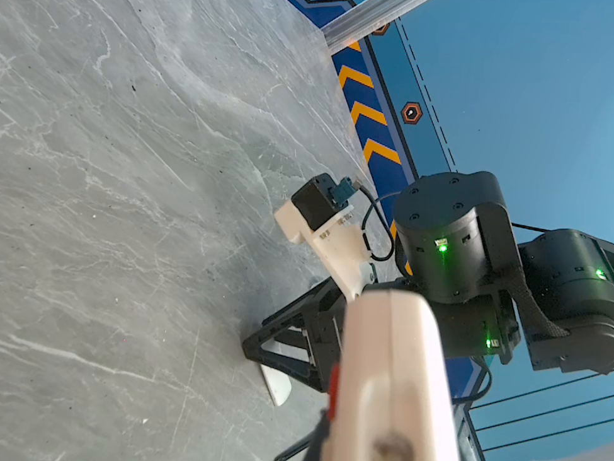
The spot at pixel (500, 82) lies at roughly 745 millimetres from the camera.
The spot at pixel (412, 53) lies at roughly 831 millimetres from the camera.
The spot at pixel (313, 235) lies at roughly 315 millimetres from the camera.
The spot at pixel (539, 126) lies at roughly 713 millimetres from the camera.
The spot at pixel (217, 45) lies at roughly 491 millimetres from the camera.
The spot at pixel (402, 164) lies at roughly 848 millimetres from the camera.
